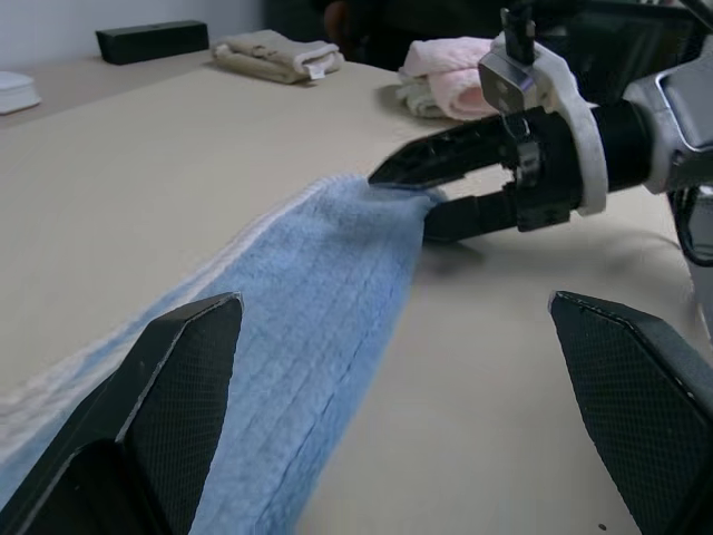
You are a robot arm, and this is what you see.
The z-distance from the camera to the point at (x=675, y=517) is 62 millimetres.
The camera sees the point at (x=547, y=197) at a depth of 226 millimetres.
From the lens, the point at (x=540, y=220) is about 240 millimetres away.
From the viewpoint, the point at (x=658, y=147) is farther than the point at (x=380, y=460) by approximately 47 millimetres.
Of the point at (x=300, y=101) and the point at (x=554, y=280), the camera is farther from the point at (x=300, y=101).
